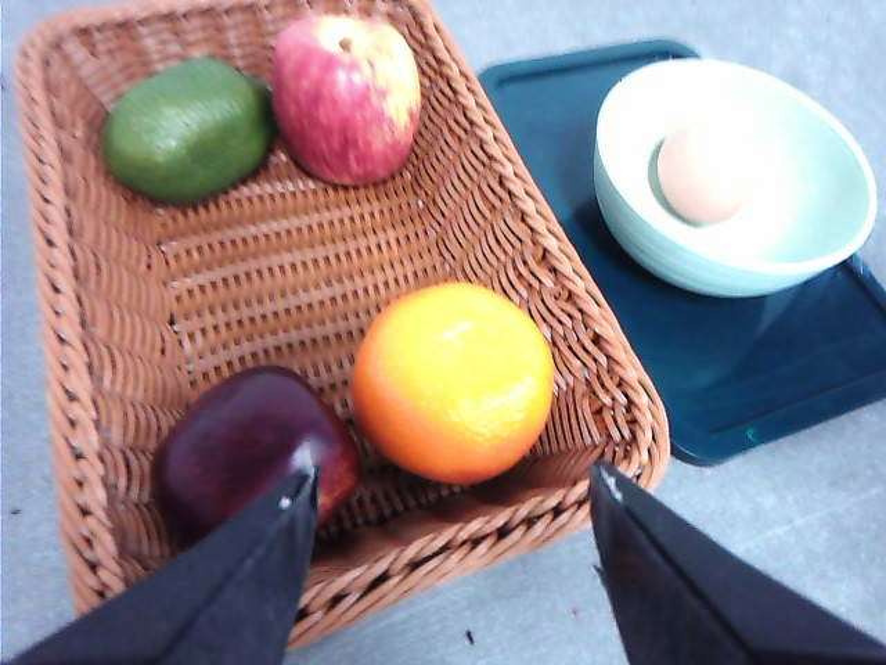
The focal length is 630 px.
If you measured straight from the dark purple fruit @ column 251, row 445 to the orange @ column 453, row 383 with a ruler, what would you get?
1: 6.8 cm
2: 10.9 cm
=> 1: 6.8 cm
Can you tell how far the orange @ column 453, row 383 is from the camera?
1: 44.1 cm
2: 21.6 cm
=> 2: 21.6 cm
how long is the thing, the green fruit @ column 186, row 128
1: 16.3 cm
2: 7.9 cm
=> 2: 7.9 cm
What's the spatial distance between the apple @ column 346, row 93 and the basket @ column 82, row 347?
1: 67.5 cm
2: 31.6 cm
3: 14.8 cm
=> 3: 14.8 cm
